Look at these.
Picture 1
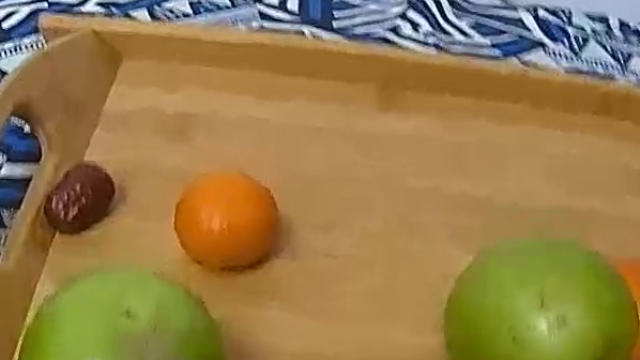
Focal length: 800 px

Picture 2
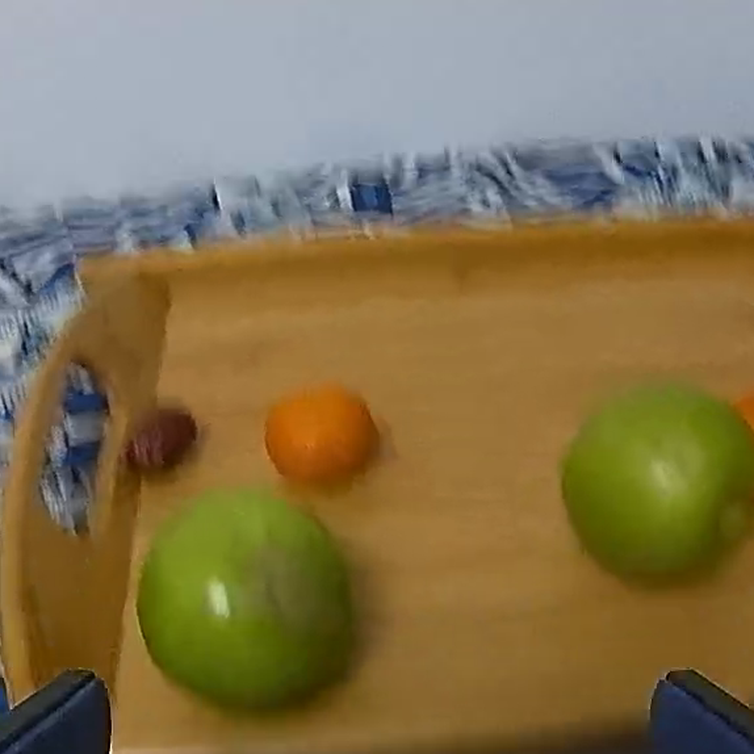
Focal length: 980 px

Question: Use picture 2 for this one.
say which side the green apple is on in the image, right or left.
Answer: left

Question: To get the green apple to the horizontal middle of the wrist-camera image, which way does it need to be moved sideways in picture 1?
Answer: right

